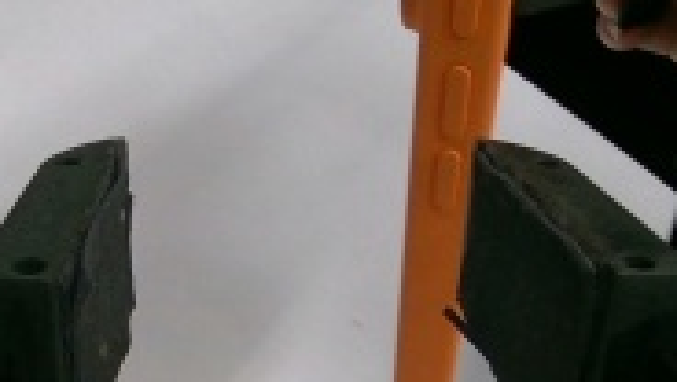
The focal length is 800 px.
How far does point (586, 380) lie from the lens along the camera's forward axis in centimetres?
8.1

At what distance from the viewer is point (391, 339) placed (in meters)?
0.34

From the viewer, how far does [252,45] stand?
1.388 ft

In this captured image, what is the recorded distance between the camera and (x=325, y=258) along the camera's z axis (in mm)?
347

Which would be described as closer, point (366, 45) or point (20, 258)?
point (20, 258)

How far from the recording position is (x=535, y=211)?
9.0cm

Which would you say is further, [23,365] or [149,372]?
[149,372]

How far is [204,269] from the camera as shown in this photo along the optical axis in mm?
309

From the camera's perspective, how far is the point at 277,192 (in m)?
0.36

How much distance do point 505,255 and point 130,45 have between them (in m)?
0.31

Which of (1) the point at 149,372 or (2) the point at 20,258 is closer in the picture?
(2) the point at 20,258

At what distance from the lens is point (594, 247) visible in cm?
8.1

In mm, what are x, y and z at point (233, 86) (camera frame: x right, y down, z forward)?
(-52, -52, 392)

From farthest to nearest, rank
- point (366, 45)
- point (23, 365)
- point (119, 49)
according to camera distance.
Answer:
point (366, 45) → point (119, 49) → point (23, 365)

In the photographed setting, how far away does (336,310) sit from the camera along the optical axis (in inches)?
13.00

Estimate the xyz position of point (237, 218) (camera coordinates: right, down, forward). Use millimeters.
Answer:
(-43, 12, 335)

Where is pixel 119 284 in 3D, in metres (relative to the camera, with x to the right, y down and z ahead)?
(-0.027, 0.011, 0.094)

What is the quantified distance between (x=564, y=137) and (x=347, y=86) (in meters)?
0.16

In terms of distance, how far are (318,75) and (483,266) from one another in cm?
34.2

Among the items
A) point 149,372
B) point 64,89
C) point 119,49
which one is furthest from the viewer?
point 119,49

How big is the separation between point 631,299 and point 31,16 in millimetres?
332

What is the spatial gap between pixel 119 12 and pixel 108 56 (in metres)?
0.04

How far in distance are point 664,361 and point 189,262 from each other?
0.24m
